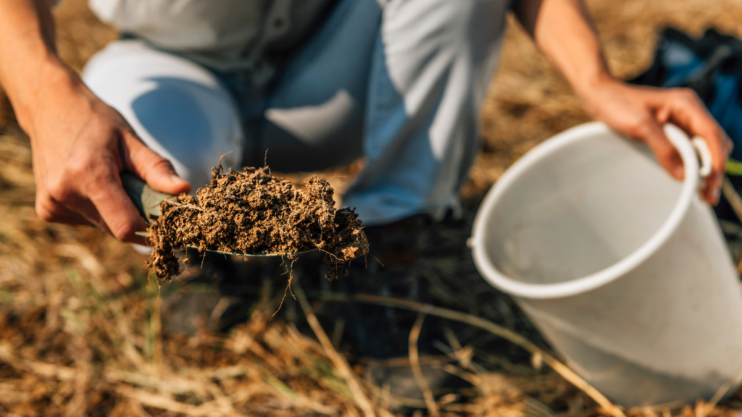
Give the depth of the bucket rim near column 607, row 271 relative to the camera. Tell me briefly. Its depth is about 55.5 centimeters.
